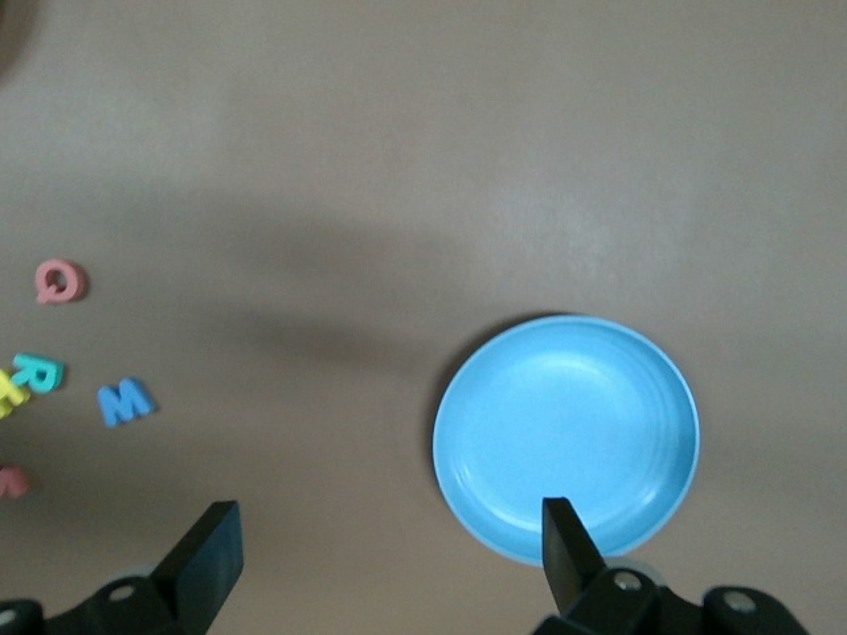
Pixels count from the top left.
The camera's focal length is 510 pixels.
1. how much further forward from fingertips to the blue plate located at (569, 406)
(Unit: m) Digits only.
0.229
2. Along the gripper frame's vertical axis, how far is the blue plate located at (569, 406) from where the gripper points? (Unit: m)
0.035 down
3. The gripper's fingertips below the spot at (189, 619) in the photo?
no
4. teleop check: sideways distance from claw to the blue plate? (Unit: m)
0.124 right
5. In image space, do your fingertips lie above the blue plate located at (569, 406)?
no
